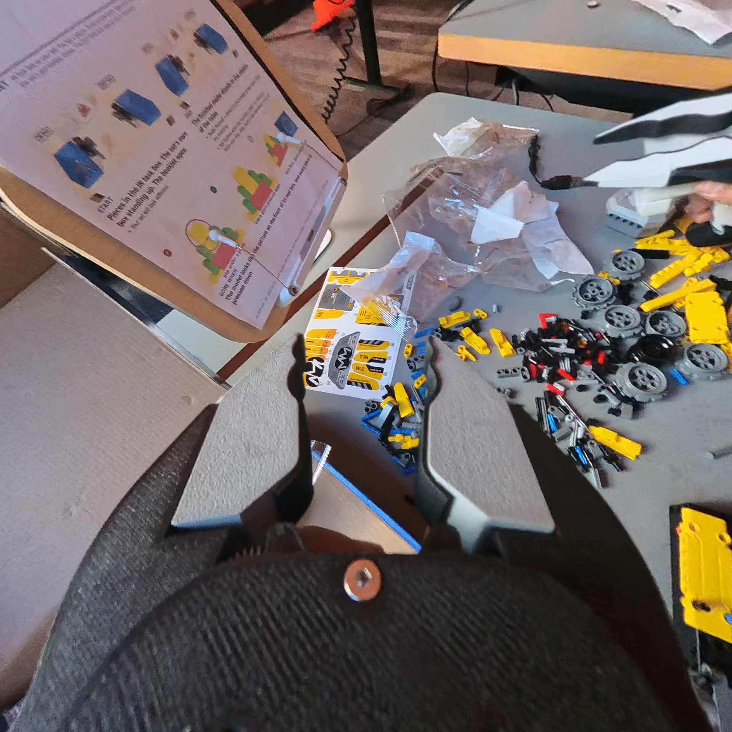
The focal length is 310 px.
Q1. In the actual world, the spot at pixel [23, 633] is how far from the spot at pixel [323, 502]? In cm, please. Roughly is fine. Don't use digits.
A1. twenty-six centimetres

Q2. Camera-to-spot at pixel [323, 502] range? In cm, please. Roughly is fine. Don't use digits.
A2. thirty centimetres

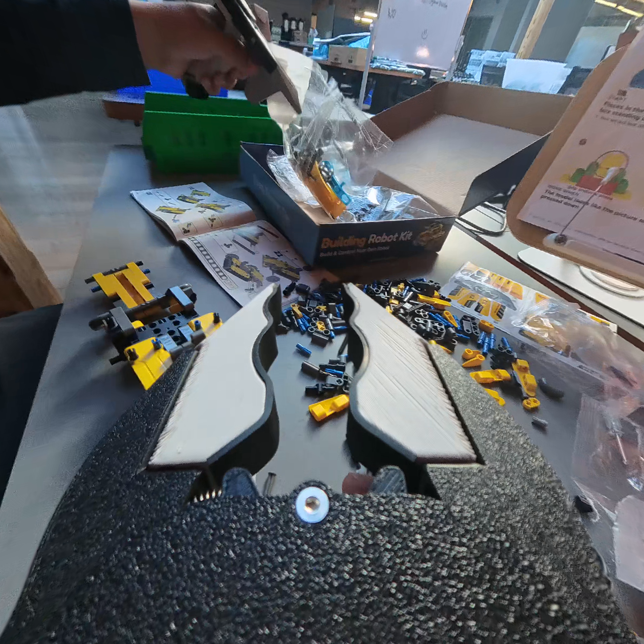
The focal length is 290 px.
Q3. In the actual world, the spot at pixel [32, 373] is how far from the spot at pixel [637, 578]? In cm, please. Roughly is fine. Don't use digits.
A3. fifty-five centimetres

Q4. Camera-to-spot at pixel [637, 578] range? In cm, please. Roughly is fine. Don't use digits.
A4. sixteen centimetres

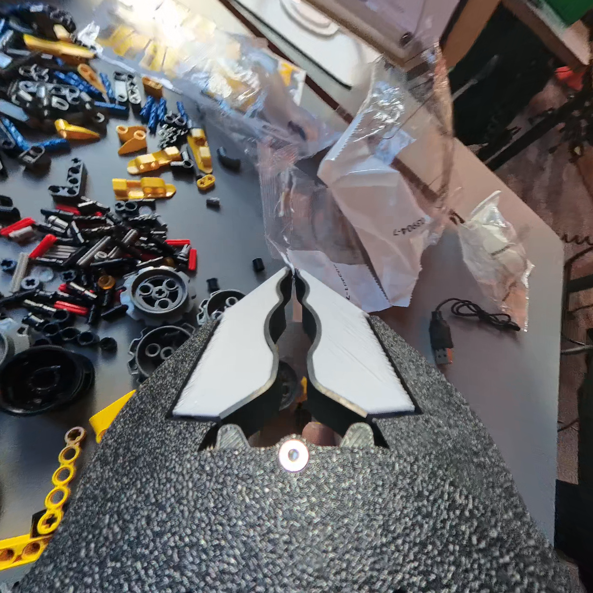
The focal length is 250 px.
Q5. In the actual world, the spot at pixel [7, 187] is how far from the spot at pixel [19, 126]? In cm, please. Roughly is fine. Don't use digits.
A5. five centimetres

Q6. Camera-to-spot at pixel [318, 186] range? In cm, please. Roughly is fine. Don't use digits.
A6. sixteen centimetres

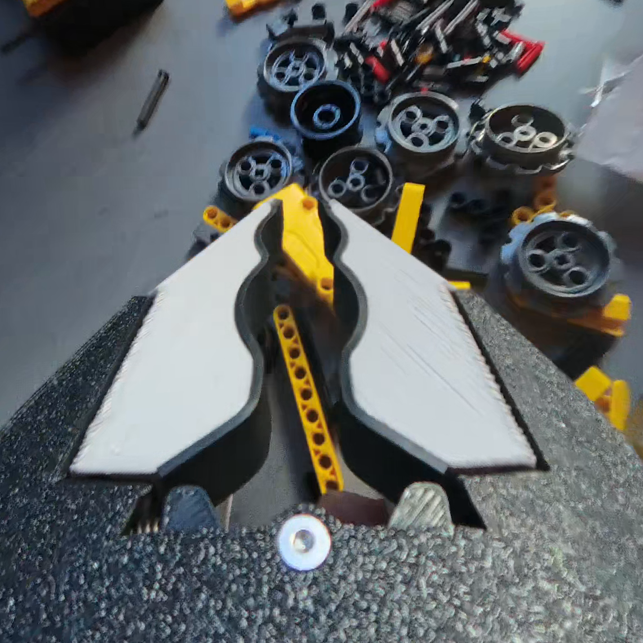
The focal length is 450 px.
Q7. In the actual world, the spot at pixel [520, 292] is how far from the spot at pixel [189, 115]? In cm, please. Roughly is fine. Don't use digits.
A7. seventeen centimetres

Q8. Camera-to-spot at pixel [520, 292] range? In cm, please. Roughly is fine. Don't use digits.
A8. seventeen centimetres

